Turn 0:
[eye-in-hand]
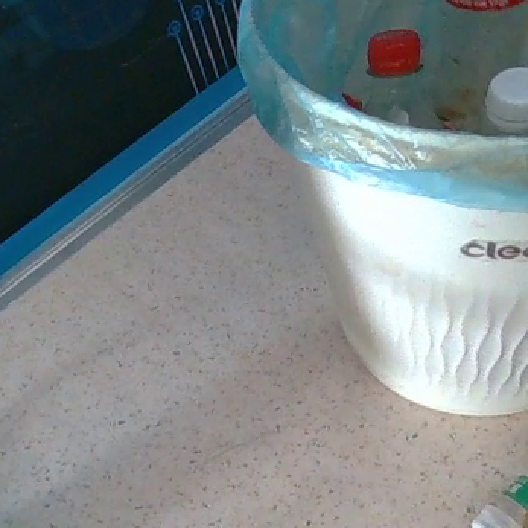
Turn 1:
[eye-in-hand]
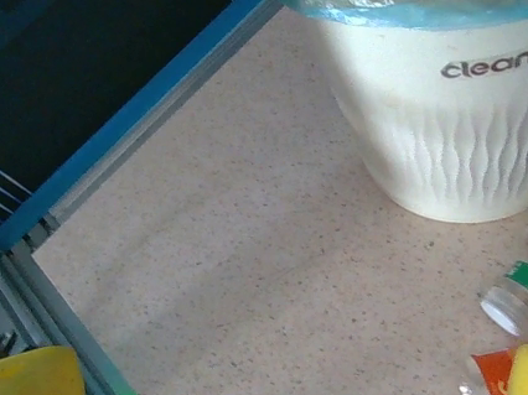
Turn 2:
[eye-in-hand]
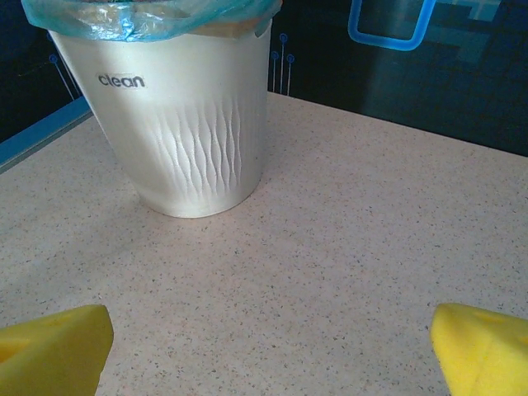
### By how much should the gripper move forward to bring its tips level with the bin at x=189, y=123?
294 mm

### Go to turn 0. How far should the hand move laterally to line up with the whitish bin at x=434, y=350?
Right 121 mm

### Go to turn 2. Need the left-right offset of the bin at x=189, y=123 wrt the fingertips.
Left 88 mm

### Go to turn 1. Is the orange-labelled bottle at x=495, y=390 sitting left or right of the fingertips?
Right

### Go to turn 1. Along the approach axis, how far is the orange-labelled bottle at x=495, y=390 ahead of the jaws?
169 mm

